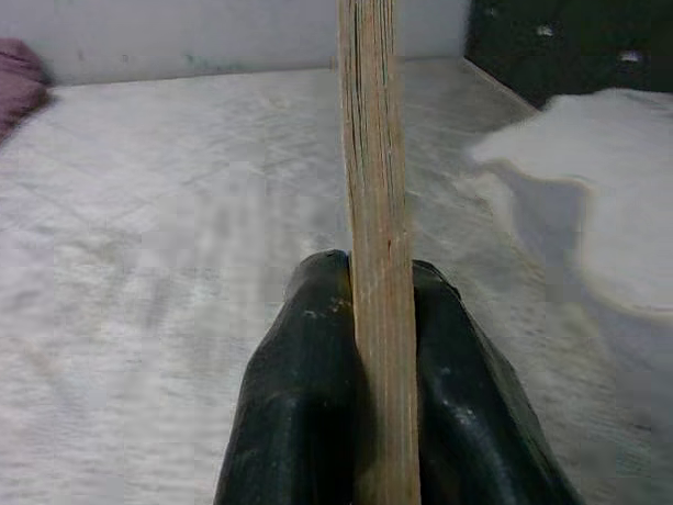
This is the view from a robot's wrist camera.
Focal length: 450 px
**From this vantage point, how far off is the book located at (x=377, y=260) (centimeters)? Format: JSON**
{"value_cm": 6.7}

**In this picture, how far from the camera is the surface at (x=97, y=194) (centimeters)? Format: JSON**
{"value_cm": 81.1}

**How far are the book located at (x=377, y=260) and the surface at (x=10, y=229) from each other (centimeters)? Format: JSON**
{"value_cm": 85.5}

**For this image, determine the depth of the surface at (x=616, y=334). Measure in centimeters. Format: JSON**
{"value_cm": 45.4}

